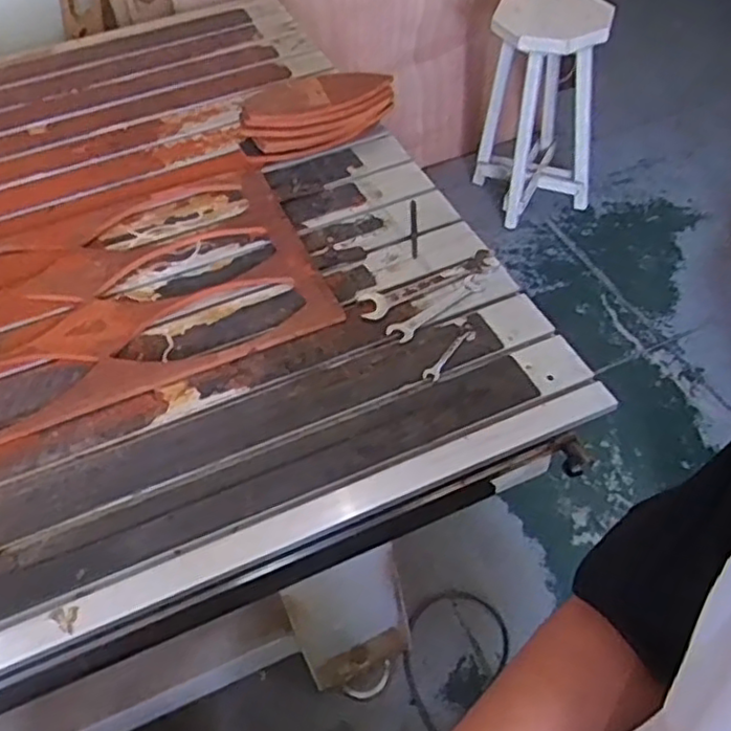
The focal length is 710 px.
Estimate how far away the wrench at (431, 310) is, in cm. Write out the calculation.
Edges: (390, 335), (485, 275)
Real size across the line of sight ~ 17.9 cm
Size in pixels = sqrt((485 - 390)**2 + (335 - 275)**2) = 112 px
Depth = focal length * real size / size in pixels = 710 * 17.9 / 112 = 113.5 cm
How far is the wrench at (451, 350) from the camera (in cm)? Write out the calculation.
Edges: (472, 326), (424, 380)
Real size across the line of sight ~ 11.0 cm
Size in pixels = sqrt((472 - 424)**2 + (380 - 326)**2) = 72 px
Depth = focal length * real size / size in pixels = 710 * 11.0 / 72 = 108.5 cm
